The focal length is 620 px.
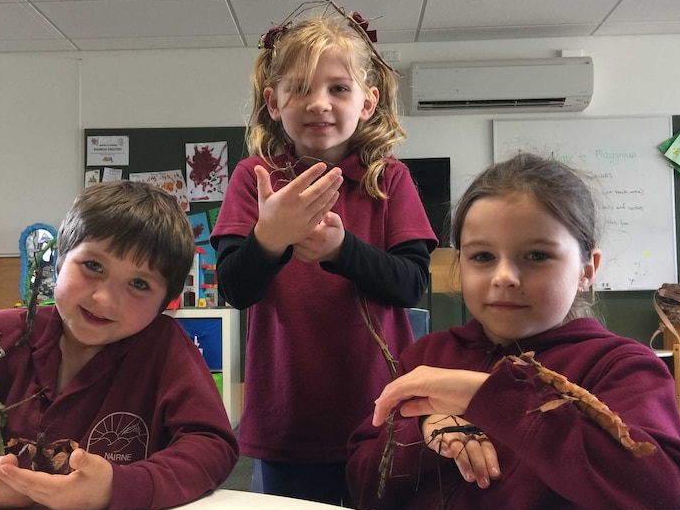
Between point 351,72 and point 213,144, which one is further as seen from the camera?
point 213,144

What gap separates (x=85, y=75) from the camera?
3.99m

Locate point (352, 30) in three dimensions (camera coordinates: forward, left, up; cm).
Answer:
(107, -2, 39)

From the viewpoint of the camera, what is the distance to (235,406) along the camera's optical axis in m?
3.38

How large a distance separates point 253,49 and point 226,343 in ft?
6.41

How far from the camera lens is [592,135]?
12.8 feet

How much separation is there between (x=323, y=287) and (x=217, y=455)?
0.35m

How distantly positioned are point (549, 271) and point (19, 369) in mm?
722

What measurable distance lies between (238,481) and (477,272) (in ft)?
6.72

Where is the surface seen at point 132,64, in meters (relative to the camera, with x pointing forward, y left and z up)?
(3.99, 1.36, 1.25)

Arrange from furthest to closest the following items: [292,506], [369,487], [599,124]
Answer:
1. [599,124]
2. [369,487]
3. [292,506]

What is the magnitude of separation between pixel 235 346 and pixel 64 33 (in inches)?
85.6

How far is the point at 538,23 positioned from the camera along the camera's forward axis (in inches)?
146

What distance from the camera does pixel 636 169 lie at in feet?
12.8

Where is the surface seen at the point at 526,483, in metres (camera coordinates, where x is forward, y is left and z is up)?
(0.71, -0.21, -0.26)

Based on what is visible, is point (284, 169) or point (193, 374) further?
point (284, 169)

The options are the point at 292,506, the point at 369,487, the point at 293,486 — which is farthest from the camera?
the point at 293,486

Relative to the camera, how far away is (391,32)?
12.4 feet

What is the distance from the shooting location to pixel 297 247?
0.87 meters

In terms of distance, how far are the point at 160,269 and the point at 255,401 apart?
0.28 m

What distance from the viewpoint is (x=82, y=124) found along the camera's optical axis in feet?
13.1

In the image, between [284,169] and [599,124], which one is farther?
[599,124]

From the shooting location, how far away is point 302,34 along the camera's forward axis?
3.28 ft
